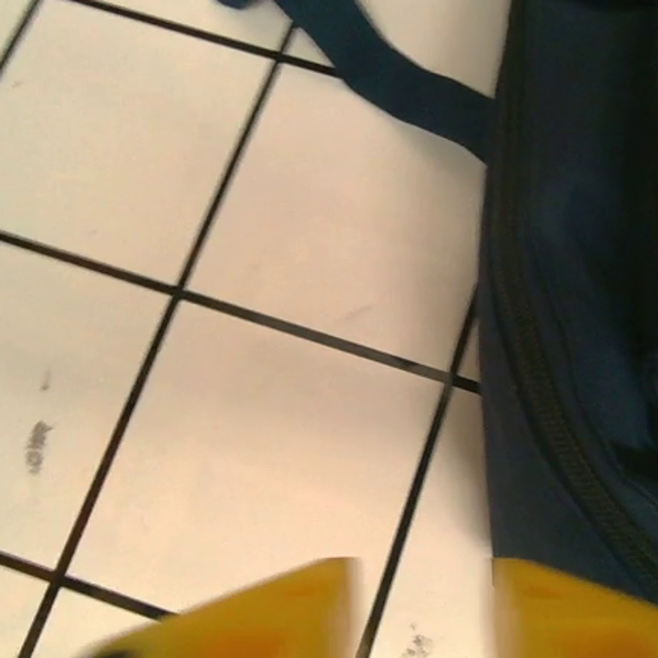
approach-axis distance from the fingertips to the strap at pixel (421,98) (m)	0.175
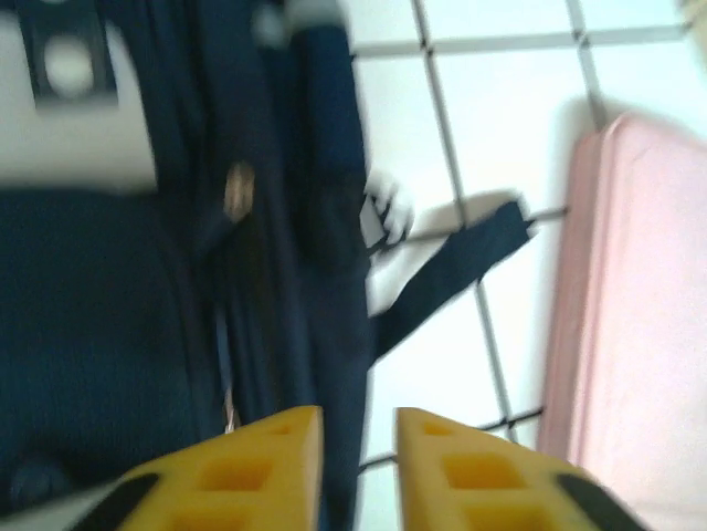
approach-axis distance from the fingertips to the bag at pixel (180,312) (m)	0.089
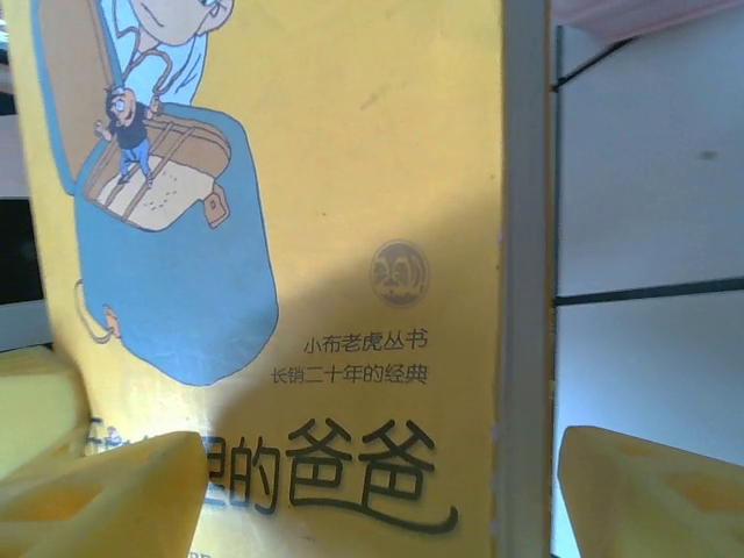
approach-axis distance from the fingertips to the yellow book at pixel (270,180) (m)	0.013
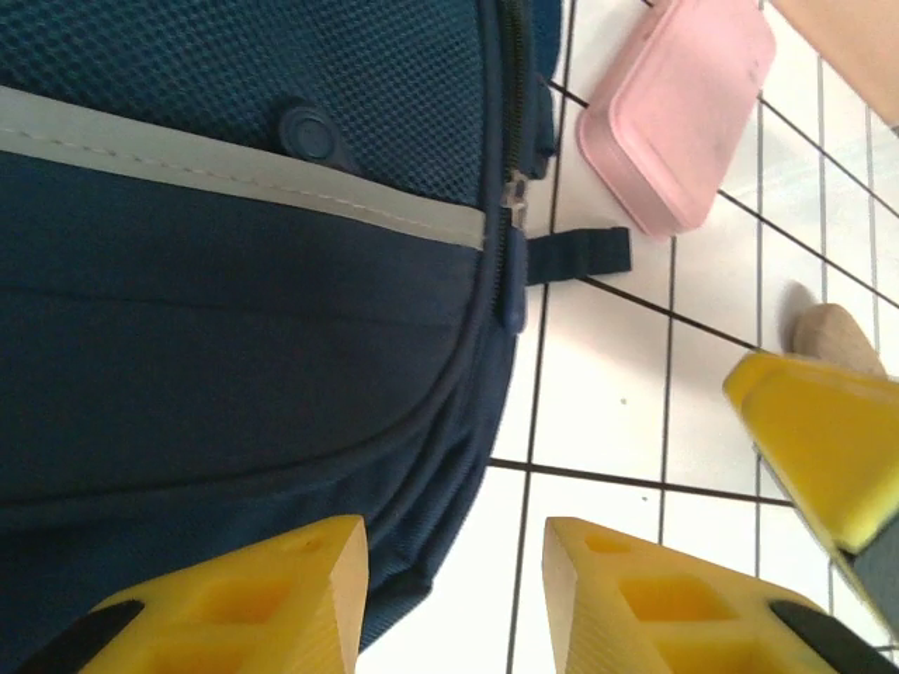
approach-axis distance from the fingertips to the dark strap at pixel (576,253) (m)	0.205
